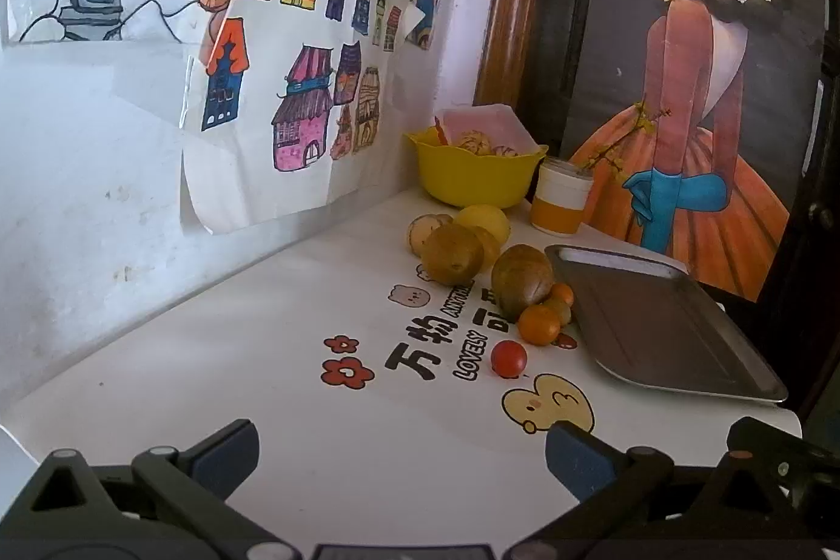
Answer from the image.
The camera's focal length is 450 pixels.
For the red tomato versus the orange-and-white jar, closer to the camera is the red tomato.
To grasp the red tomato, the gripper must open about 2.4 cm.
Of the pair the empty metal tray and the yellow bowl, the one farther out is the yellow bowl.
